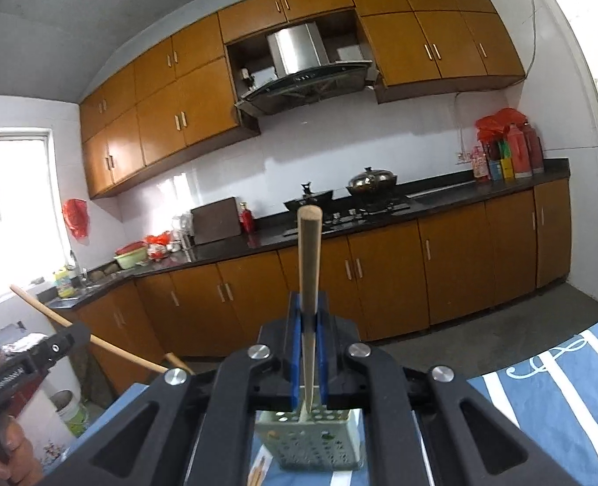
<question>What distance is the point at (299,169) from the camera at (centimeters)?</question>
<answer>190.6 centimeters</answer>
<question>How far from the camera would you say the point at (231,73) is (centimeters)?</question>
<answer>146.3 centimeters</answer>
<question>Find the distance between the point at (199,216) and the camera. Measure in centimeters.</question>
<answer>206.5 centimeters</answer>
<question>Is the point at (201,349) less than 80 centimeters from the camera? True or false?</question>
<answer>False</answer>
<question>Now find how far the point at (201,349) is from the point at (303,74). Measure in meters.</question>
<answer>1.913 meters</answer>
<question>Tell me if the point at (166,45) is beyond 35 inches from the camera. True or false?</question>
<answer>True</answer>
